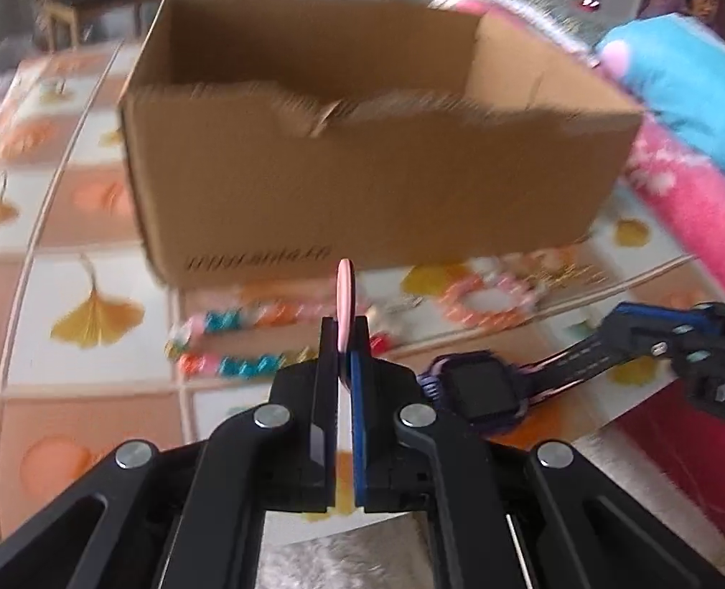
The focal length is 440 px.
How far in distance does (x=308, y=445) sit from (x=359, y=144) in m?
0.139

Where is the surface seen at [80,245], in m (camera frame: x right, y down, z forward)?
(-0.171, -0.024, 0.229)

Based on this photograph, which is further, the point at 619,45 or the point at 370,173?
the point at 619,45

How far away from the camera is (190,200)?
0.181m

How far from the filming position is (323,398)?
91mm

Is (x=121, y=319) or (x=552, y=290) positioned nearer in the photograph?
(x=121, y=319)

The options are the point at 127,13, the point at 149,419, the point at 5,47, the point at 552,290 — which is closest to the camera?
the point at 149,419

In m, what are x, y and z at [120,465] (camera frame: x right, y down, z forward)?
(-0.041, 0.031, 0.064)

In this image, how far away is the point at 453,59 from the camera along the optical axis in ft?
1.260

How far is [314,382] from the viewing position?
0.317 ft

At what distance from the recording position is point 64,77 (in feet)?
1.237

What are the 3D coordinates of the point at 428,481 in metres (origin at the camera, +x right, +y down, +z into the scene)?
(0.012, 0.033, 0.072)

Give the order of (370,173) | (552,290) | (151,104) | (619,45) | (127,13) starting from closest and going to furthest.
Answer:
(151,104)
(370,173)
(552,290)
(619,45)
(127,13)

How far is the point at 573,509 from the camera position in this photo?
5.8 cm

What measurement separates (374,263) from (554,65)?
8.60 inches

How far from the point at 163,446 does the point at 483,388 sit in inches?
5.55

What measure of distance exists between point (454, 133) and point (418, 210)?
0.048 meters

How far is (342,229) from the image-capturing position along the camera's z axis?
22.2 cm

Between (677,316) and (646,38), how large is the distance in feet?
1.682

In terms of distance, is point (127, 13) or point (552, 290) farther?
point (127, 13)

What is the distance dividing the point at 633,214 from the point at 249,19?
381mm

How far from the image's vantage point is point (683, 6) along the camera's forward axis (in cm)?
118.5

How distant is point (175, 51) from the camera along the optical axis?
12.34 inches
